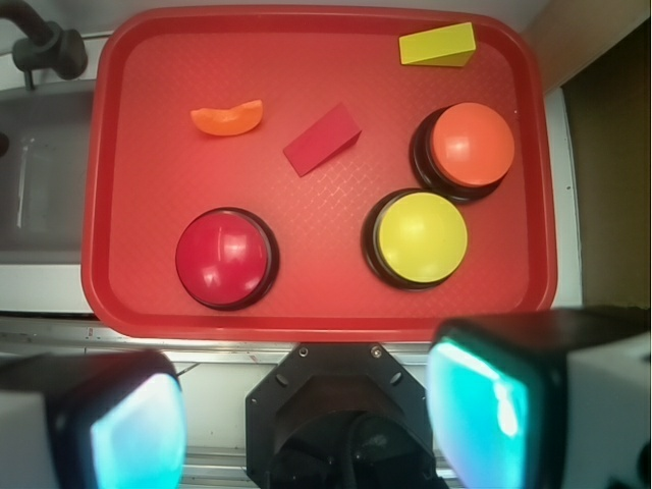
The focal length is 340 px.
Input: what is distance of the point at (643, 263) to the camera
Use metres. Number only.
Output: 0.250
Input: what is distance of the point at (300, 28) to the camera
Use metres. Number only.
Output: 0.304
Input: what is distance of the point at (451, 26) to the camera
Use metres. Number only.
Output: 0.295
Input: what is distance of the point at (78, 156) to the camera
Use metres. Number only.
Output: 0.296
